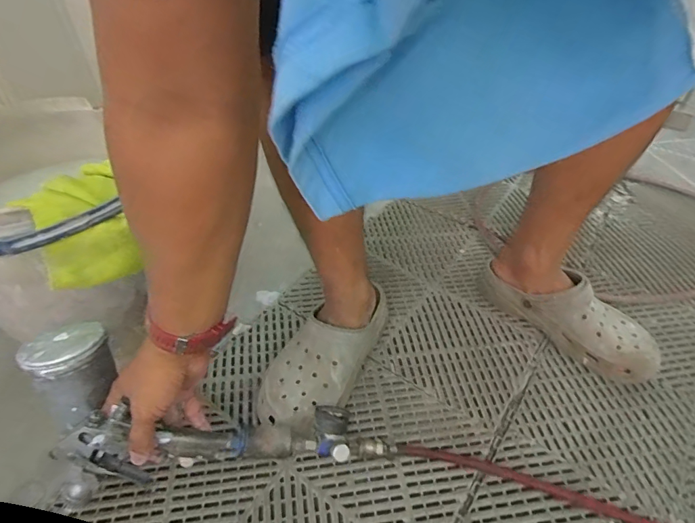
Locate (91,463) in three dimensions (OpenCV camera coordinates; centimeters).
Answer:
(-26.3, 20.7, 44.4)

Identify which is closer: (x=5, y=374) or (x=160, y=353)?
(x=160, y=353)

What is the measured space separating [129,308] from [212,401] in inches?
6.73

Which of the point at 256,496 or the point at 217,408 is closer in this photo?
the point at 256,496

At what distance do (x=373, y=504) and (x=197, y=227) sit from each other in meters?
0.399

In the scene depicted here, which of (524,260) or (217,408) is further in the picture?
(524,260)

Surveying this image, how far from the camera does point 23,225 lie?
428 mm

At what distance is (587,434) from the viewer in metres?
0.588

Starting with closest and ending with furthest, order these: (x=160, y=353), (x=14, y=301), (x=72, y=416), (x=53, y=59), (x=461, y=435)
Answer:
(x=160, y=353)
(x=72, y=416)
(x=14, y=301)
(x=461, y=435)
(x=53, y=59)

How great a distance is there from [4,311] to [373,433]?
1.598 feet

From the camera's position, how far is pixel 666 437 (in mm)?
588

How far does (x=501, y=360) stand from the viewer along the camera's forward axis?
67.9cm

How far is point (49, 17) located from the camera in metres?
0.713

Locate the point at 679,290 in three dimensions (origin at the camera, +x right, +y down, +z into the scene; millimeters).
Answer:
(596, 53, 784)

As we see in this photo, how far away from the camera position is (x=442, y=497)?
1.719 ft

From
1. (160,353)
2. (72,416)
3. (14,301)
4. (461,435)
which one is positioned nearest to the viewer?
(160,353)

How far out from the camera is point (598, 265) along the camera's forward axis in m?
0.835

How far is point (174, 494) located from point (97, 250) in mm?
300

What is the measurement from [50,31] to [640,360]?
104.8cm

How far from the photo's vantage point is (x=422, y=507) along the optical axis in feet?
1.679

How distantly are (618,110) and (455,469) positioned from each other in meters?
0.505

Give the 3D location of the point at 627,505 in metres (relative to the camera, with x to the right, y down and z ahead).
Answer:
(0.338, 0.295, 0.526)

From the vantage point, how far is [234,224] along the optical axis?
1.098 ft
